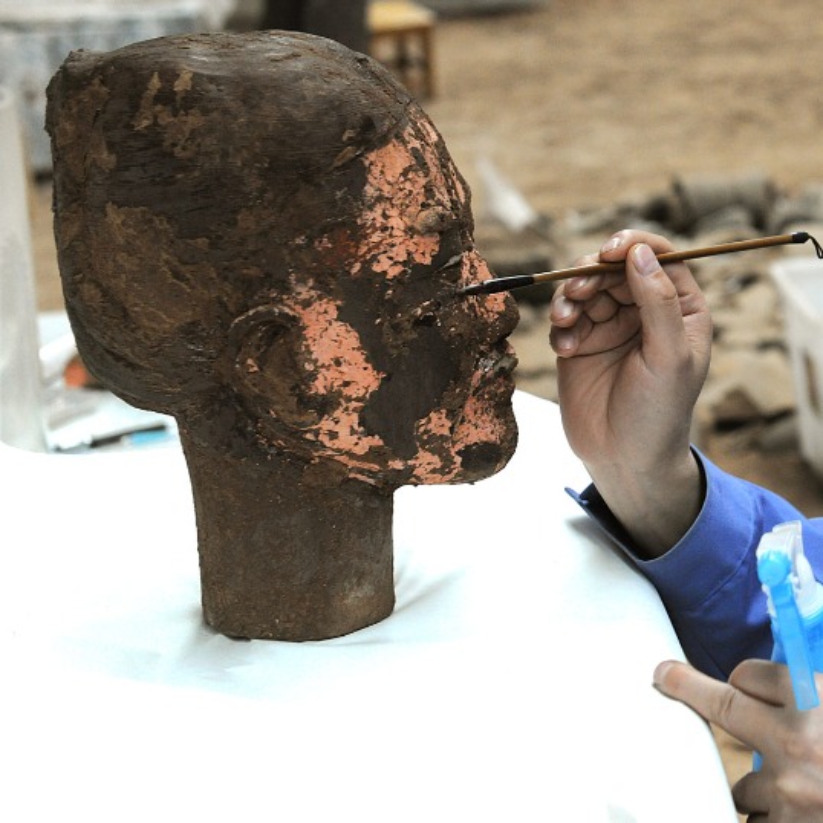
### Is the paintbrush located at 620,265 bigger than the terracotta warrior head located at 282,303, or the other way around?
the terracotta warrior head

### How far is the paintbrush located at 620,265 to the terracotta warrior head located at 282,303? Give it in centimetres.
19.7 centimeters

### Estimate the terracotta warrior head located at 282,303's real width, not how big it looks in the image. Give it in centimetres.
20.5 centimeters

